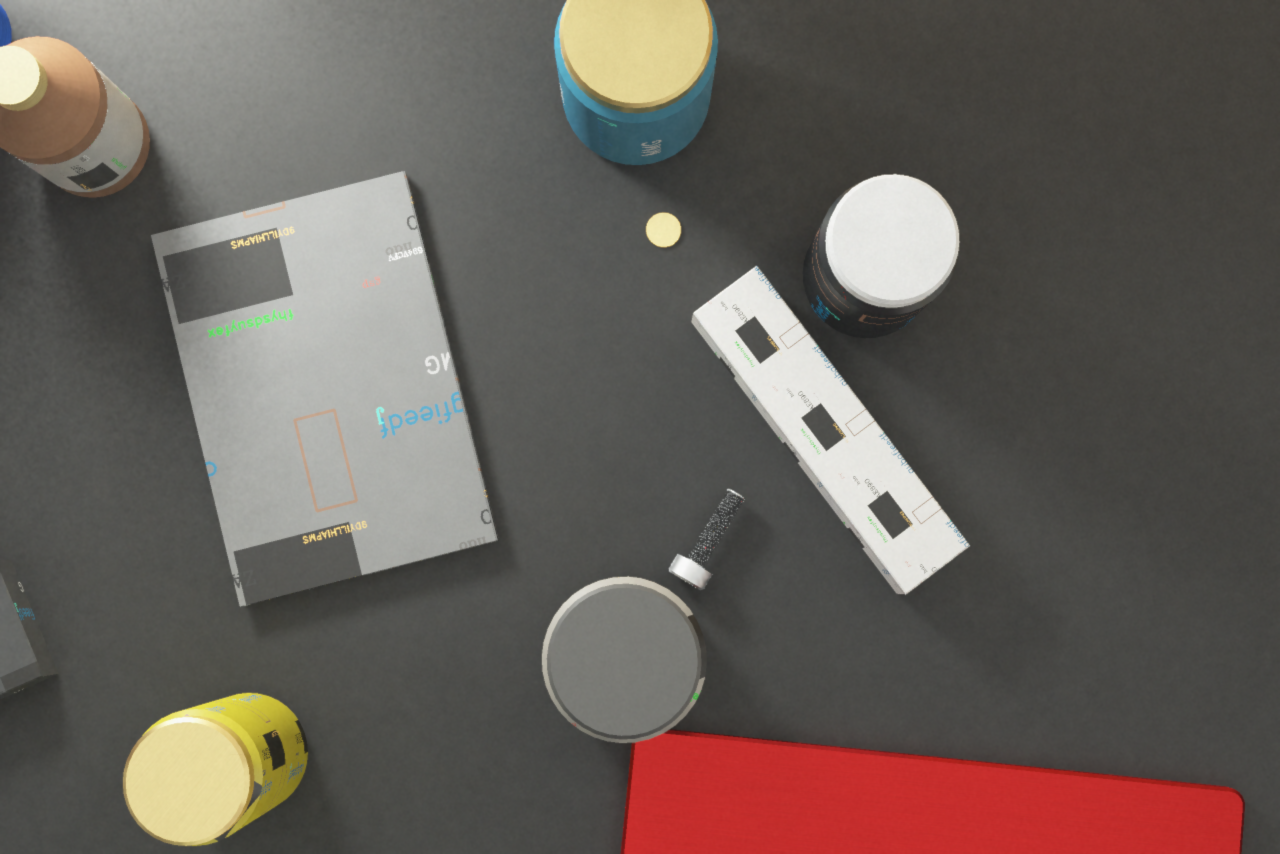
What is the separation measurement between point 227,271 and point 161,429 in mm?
98

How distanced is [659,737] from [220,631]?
0.256 metres

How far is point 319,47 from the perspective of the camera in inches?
41.94

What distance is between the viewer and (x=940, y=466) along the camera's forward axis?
1046mm

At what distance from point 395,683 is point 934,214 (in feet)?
1.306

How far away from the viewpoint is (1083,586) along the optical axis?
1041 mm

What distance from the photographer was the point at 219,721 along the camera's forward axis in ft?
2.959

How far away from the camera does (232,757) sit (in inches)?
34.80

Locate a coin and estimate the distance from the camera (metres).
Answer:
[663,230], 1.055 metres

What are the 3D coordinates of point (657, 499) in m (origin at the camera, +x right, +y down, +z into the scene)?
(0.010, 0.041, 1.044)

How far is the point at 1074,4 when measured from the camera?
106.8 cm

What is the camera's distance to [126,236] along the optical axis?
1056 mm

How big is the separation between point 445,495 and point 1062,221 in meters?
0.389

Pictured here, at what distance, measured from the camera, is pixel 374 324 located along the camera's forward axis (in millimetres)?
1039

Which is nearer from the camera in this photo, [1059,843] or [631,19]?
[631,19]

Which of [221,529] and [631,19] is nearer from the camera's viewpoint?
[631,19]

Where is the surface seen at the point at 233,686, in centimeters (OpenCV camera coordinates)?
(-23.0, 14.7, 103.5)

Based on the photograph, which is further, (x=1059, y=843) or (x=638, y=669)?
(x=1059, y=843)
